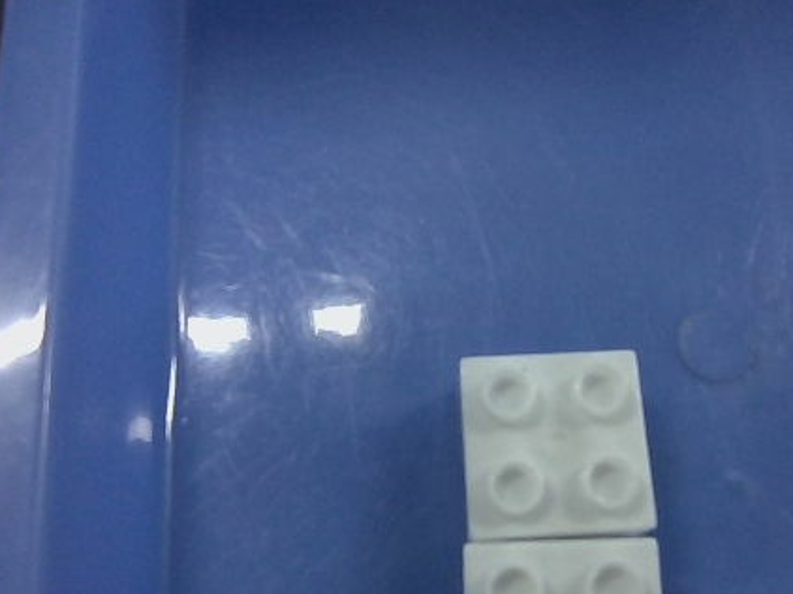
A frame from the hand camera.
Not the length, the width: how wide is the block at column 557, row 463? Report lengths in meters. ~0.03 m
